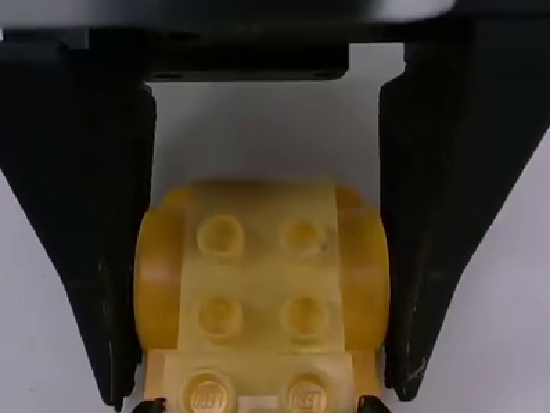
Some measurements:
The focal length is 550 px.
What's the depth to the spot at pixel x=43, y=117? 8.9 centimeters
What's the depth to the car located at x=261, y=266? 10.5 centimeters
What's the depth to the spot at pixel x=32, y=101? 8.7 centimeters
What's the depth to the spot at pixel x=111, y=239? 10.4 centimeters
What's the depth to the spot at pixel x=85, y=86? 8.9 centimeters
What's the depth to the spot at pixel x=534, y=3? 8.3 centimeters
